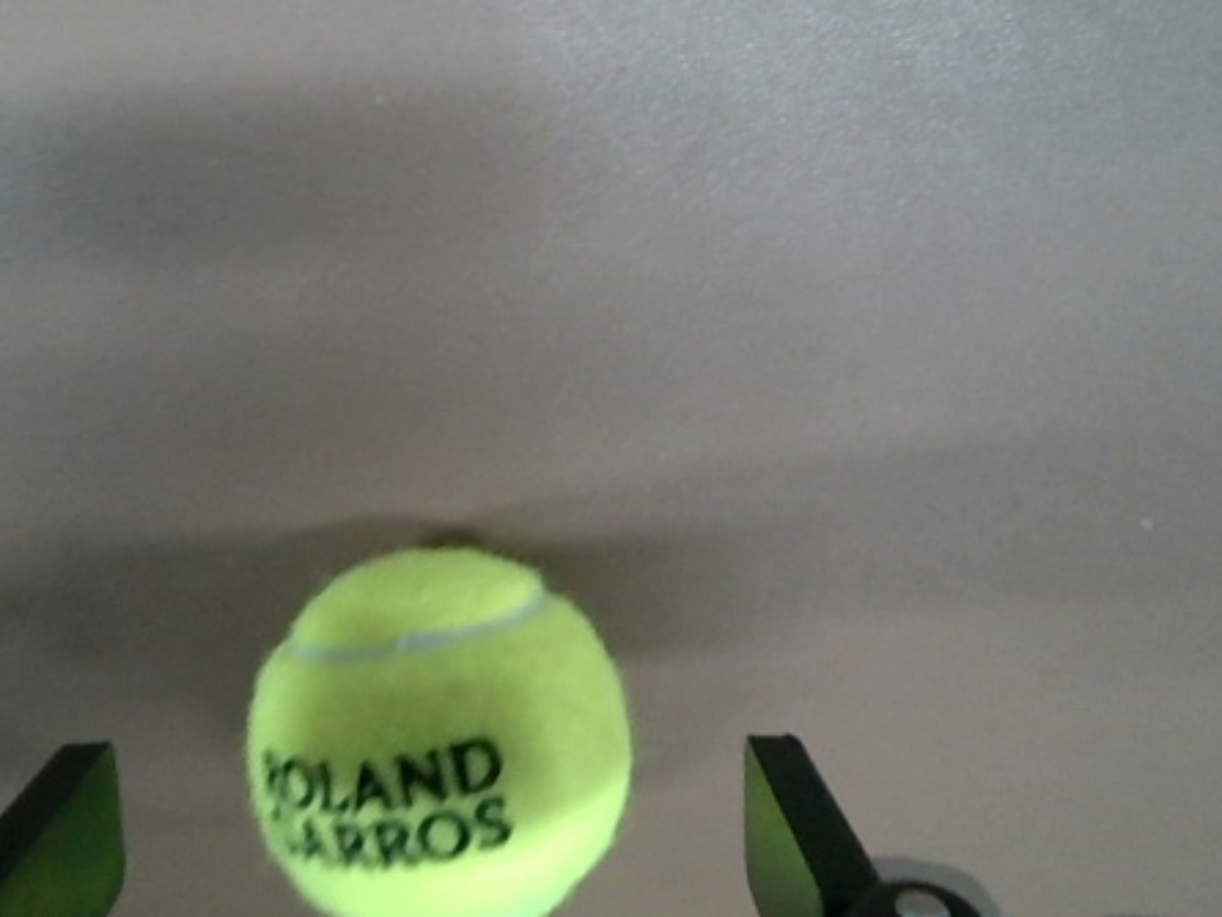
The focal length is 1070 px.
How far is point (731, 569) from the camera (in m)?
0.22
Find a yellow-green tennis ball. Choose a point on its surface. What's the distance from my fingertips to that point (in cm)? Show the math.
Where the fingertips would meet: pixel (433, 759), depth: about 16.4 cm
Yellow-green tennis ball: pixel (437, 731), depth: about 16.3 cm
Forward = object depth - fingertip depth = 16.3 - 16.4 = -0.1 cm
Right of the fingertips: about 0.1 cm
Down from the fingertips: about -0.5 cm
Total distance = sqrt(forward^2 + right^2 + down^2) = sqrt((-0.1)^2 + 0.1^2 + (-0.5)^2) = 0.5 cm
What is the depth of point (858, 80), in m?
0.19
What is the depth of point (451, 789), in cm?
16.1
